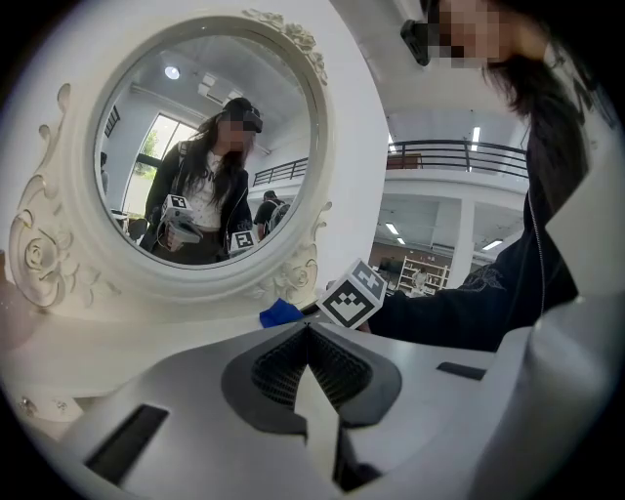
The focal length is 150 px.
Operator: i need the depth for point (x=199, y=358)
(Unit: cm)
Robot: 5.0
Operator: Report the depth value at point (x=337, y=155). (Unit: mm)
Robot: 410
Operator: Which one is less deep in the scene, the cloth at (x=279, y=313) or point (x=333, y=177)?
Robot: cloth at (x=279, y=313)
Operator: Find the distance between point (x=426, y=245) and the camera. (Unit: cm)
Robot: 454.2
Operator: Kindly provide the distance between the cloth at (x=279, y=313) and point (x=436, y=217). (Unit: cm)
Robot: 407.1
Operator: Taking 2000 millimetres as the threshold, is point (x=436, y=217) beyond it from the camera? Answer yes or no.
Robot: Yes.
